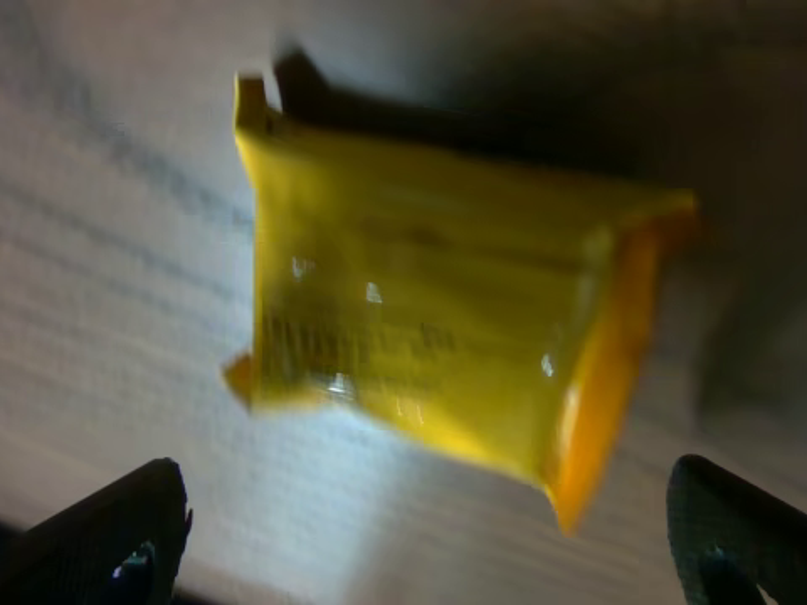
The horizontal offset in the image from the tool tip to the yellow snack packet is 5 mm to the right.
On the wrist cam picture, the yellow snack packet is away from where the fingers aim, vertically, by 44 mm up.
